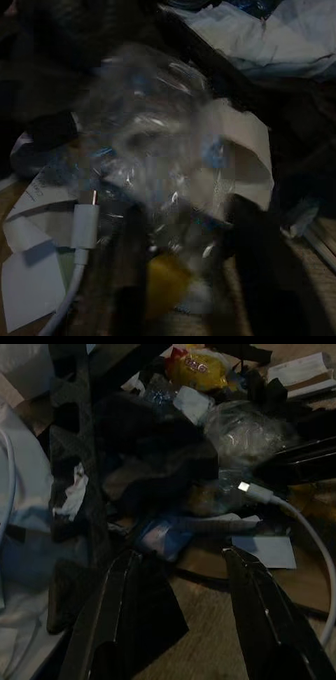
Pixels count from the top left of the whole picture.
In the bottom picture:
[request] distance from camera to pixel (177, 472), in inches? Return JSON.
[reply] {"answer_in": 7.4}
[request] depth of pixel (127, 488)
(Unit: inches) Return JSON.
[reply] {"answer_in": 7.3}
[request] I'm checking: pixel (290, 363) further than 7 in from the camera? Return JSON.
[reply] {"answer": true}
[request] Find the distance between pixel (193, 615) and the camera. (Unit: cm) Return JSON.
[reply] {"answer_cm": 19.8}
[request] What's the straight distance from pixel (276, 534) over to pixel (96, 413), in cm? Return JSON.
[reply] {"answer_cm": 15.5}
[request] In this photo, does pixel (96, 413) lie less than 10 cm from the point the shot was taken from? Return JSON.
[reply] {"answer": false}
